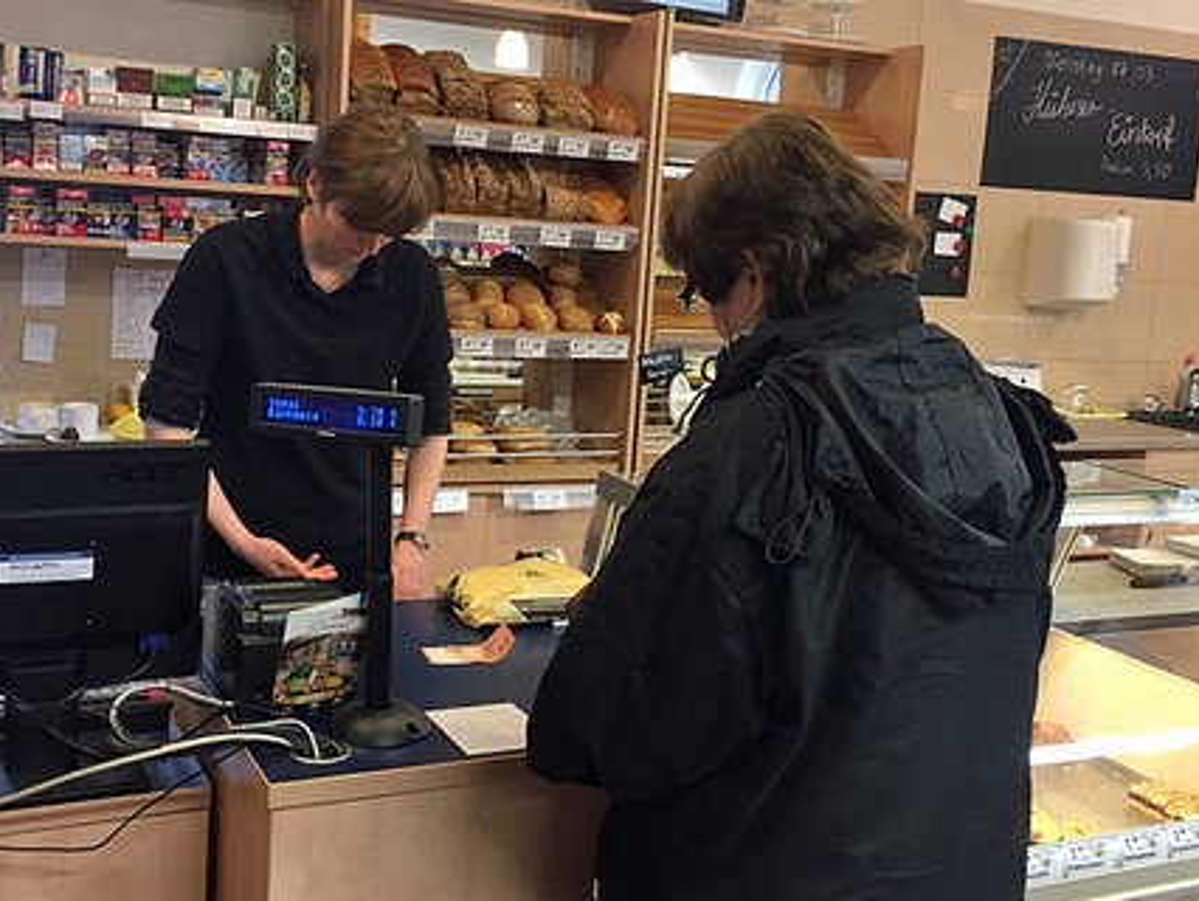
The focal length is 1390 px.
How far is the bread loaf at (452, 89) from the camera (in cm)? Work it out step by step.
Opposite edges: (448, 50), (469, 119)
Real size ~ 21.1 cm
Size in the image = sqrt((469 - 448)**2 + (119 - 50)**2) = 72 px
Depth = focal length * real size / size in the image = 1390 * 21.1 / 72 = 407.3 cm
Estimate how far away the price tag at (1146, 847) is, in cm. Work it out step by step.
Opposite edges: (1121, 847), (1167, 847)
Real size ~ 6.9 cm
Size in the image = 1167 - 1121 = 46 px
Depth = focal length * real size / size in the image = 1390 * 6.9 / 46 = 208.5 cm
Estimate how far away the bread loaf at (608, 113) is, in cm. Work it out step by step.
Opposite edges: (584, 88), (638, 132)
Real size ~ 21.6 cm
Size in the image = sqrt((638 - 584)**2 + (132 - 88)**2) = 70 px
Depth = focal length * real size / size in the image = 1390 * 21.6 / 70 = 428.9 cm
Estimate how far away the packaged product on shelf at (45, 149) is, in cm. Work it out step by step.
Opposite edges: (46, 122), (43, 170)
Real size ~ 13.0 cm
Size in the image = sqrt((46 - 43)**2 + (170 - 122)**2) = 48 px
Depth = focal length * real size / size in the image = 1390 * 13.0 / 48 = 376.5 cm
